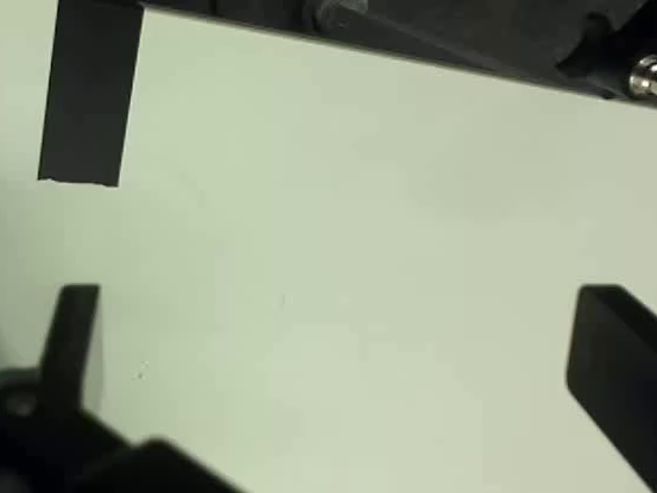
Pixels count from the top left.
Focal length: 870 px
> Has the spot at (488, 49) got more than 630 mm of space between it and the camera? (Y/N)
Y
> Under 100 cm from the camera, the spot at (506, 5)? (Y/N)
N
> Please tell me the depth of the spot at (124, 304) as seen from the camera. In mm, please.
554 mm
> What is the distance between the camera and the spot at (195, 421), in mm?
610 mm
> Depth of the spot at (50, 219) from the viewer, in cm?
51.4 cm
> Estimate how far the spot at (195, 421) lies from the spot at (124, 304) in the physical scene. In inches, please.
4.2 in
